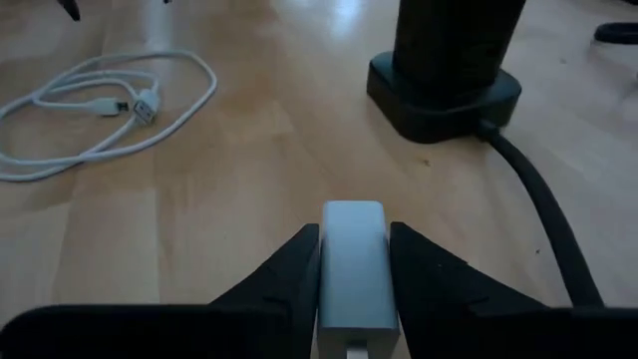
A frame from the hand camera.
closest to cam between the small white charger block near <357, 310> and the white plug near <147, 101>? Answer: The small white charger block is closest.
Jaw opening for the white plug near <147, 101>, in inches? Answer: About 0.6 in across.
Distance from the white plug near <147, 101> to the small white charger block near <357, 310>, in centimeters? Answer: About 20.6 cm, straight-line.
